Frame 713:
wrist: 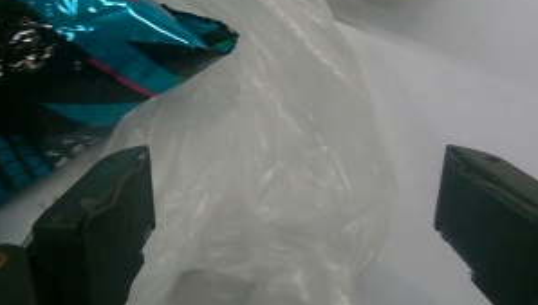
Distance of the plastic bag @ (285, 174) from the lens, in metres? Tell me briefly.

About 0.168 m from the camera.

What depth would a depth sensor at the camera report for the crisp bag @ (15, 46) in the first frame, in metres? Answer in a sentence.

It's about 0.134 m away.

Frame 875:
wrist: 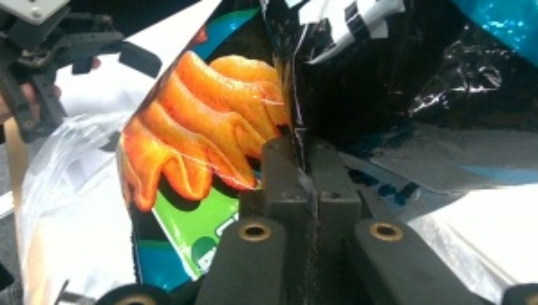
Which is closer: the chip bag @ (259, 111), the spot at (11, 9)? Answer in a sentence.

The chip bag @ (259, 111) is nearer.

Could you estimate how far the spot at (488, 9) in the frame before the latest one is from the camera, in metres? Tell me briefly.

Close to 0.198 m.

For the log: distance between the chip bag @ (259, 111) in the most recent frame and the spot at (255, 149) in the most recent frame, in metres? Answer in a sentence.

They're about 0.012 m apart.

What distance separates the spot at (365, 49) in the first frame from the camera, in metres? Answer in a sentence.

The camera is 0.198 m from the spot at (365, 49) in the first frame.

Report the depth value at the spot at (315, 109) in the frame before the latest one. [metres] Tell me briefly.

Looks like 0.179 m.

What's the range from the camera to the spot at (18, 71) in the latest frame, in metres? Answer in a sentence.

It's about 0.299 m away.

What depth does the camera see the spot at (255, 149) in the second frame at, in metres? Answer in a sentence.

It's about 0.116 m away.

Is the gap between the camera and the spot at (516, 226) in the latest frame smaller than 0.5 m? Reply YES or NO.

YES.

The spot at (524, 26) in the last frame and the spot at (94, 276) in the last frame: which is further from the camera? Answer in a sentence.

The spot at (94, 276) in the last frame lies farther out.

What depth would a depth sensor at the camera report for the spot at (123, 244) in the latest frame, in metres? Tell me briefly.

Maybe 0.277 m.

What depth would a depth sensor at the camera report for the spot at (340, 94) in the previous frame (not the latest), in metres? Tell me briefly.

0.182 m, roughly.

